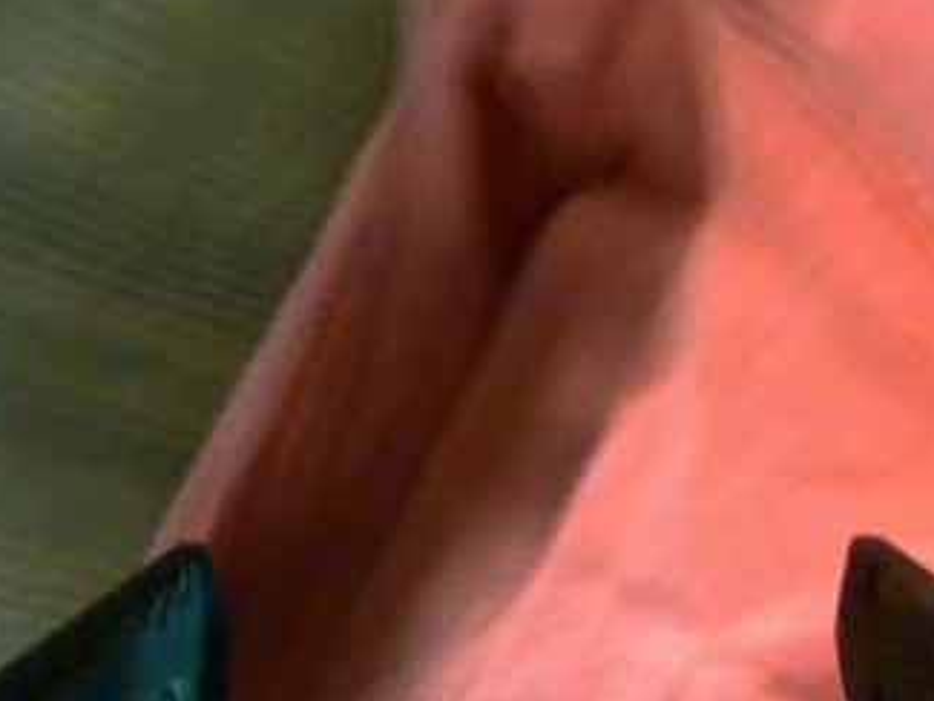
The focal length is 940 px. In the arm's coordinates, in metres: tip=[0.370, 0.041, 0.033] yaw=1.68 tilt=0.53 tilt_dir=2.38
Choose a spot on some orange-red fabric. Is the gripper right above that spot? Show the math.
Orange-red fabric: at (895, 219)
Spot straight below the gripper: (405, 454)
Offset right in the image ≈ 0.091 m
Offset up in the image ≈ 0.032 m
Image right, in the arm's axes = (cos(yaw), sin(yaw)) = (cos(1.68), sin(1.68)) = (-0.109, 0.994)
Image up, in the arm's axes = (-sin(yaw), cos(yaw)) = (-0.994, -0.109)
Move = offset right × image right + offset up × image up = 0.091 × (-0.109, 0.994) + 0.032 × (-0.994, -0.109) = (-0.042, 0.087) m
Target = tip + move = (0.370, 0.041) + (-0.042, 0.087) = (0.328, 0.128) m
Distance to move = √((-0.042)² + 0.087²) = 0.097 m
Lined up (within 0.02 m)? 0.097 ≥ 0.02, so no
